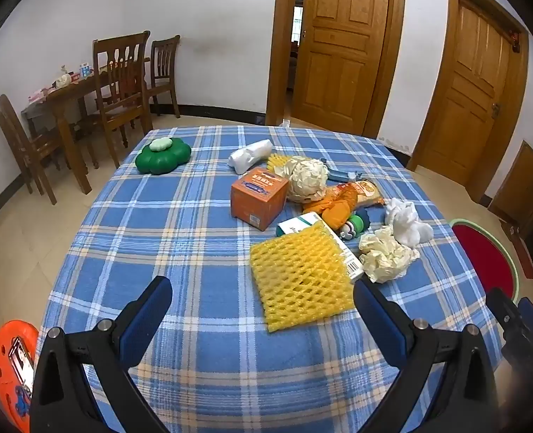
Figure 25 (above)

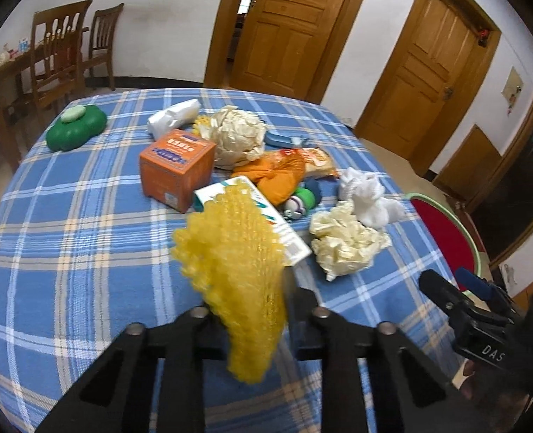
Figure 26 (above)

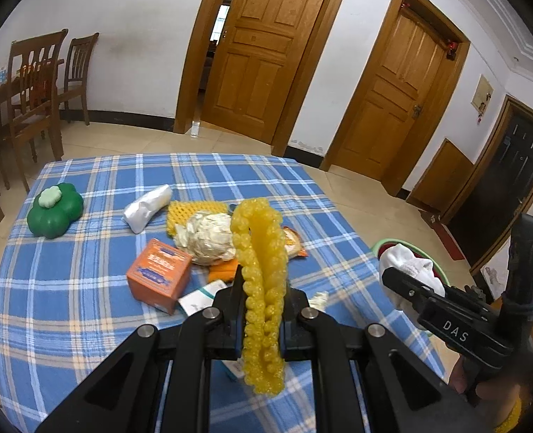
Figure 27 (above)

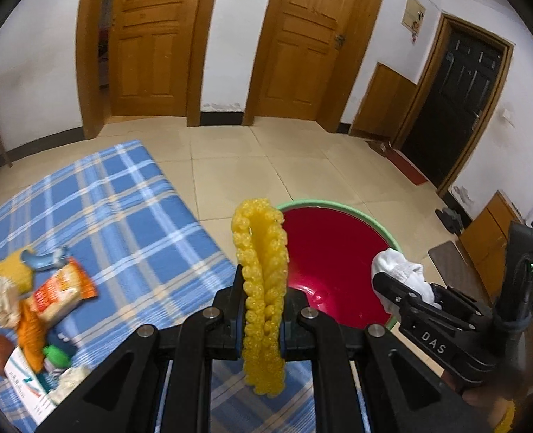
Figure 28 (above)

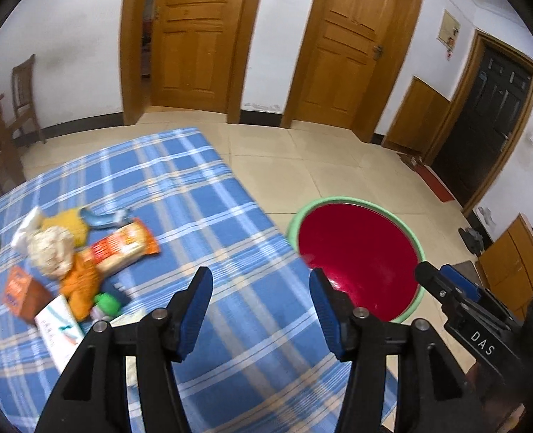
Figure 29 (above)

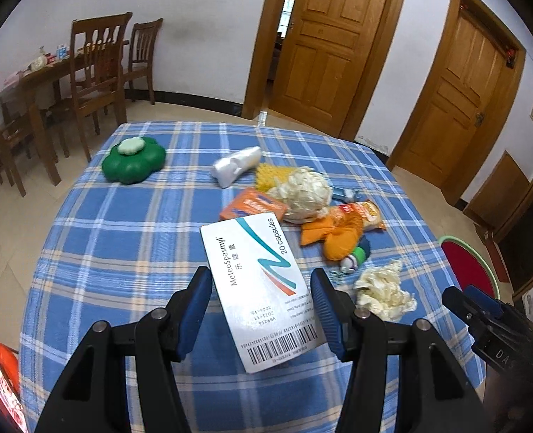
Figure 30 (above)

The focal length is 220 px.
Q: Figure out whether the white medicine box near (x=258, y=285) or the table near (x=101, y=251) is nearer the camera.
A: The white medicine box is nearer.
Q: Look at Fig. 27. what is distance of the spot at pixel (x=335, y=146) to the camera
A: 175.5 cm or so.
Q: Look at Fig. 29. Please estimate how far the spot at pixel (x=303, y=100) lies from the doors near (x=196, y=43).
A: My estimate is 108.8 cm.
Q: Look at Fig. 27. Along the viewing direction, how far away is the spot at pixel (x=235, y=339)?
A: Estimated at 6.5 cm.
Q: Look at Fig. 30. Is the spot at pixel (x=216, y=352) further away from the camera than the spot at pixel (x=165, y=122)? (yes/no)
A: no
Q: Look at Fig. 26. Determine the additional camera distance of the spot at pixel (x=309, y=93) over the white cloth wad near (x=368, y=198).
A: Roughly 143.3 cm.
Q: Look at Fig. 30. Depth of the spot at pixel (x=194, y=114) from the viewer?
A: It's roughly 168.6 cm from the lens.
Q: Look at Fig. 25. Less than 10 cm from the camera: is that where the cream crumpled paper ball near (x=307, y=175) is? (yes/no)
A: no
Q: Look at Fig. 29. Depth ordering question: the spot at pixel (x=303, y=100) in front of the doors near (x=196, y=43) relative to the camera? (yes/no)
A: no
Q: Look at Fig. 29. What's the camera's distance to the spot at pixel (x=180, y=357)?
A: It's roughly 6.1 cm from the lens.
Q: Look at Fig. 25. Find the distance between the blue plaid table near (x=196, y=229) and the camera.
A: 23.2 cm.
